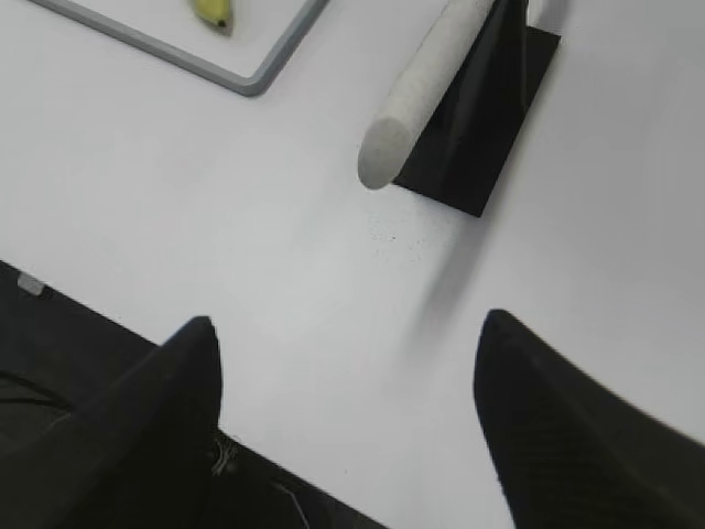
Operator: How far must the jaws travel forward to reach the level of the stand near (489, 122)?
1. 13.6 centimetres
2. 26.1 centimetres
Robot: 2.
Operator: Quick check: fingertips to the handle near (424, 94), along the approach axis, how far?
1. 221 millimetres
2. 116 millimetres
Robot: 2.
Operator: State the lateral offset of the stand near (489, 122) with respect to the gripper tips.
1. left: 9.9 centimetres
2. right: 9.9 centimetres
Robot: 2.
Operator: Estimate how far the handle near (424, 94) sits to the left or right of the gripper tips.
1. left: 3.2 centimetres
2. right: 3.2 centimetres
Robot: 2.
